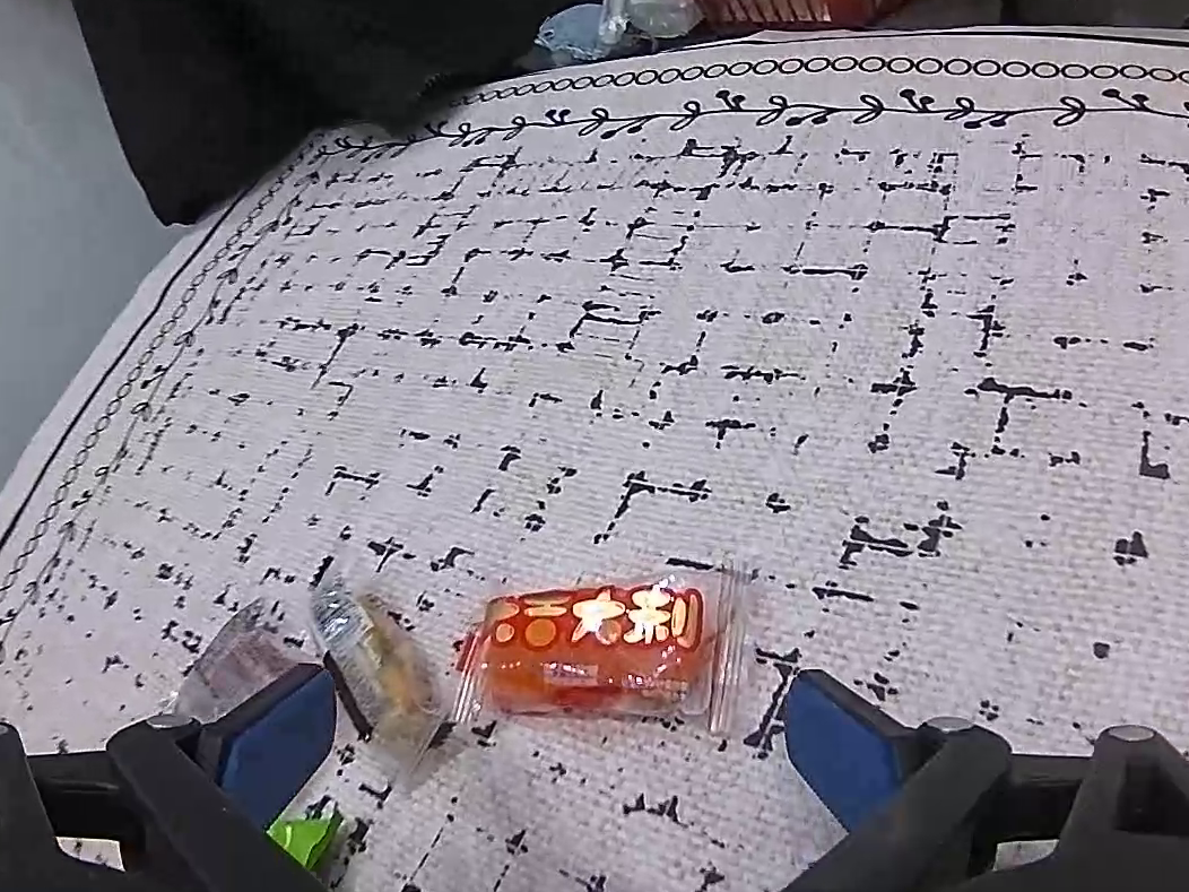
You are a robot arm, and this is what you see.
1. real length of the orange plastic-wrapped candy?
0.061 m.
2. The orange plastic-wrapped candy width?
0.028 m.
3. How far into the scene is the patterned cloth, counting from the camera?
0.185 m.
